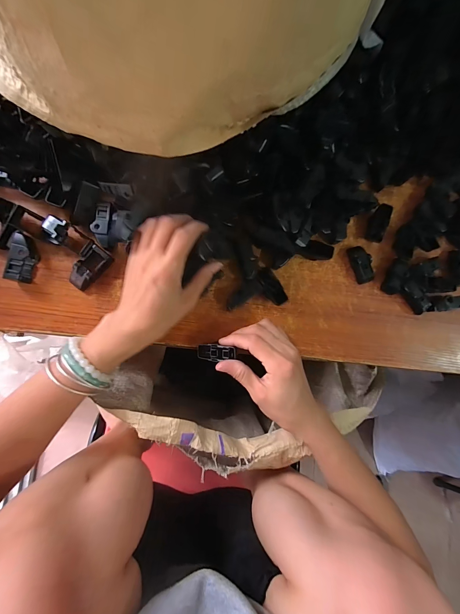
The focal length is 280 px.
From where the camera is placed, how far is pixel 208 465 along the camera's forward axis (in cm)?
30.6

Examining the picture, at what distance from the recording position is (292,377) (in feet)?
0.863

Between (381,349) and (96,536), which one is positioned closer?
(96,536)

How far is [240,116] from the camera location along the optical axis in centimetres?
23.3

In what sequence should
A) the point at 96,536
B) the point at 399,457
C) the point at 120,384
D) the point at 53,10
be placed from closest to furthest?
the point at 53,10 → the point at 96,536 → the point at 120,384 → the point at 399,457

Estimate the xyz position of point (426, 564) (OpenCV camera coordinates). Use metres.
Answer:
(0.201, 0.263, 0.287)

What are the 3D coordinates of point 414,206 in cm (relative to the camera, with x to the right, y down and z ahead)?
(24.0, -13.1, 36.6)

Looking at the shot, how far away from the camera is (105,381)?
269 millimetres

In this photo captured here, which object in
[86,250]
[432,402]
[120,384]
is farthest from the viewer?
[432,402]

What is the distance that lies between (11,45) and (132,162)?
0.112 meters

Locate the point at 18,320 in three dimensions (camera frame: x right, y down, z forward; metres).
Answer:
(-0.225, 0.015, 0.299)

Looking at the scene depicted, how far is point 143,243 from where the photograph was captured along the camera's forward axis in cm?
27.6

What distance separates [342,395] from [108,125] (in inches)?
15.62

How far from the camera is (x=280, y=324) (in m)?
0.337

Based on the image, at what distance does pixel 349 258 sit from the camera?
353 millimetres

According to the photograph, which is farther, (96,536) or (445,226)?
(445,226)

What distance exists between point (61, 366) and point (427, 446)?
2.834 feet

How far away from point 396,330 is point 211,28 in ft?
1.140

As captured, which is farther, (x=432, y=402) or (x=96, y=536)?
(x=432, y=402)

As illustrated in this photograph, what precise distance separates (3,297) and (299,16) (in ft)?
1.160

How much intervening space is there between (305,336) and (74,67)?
0.309m

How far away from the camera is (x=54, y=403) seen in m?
0.265

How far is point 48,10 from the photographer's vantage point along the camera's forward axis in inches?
5.85
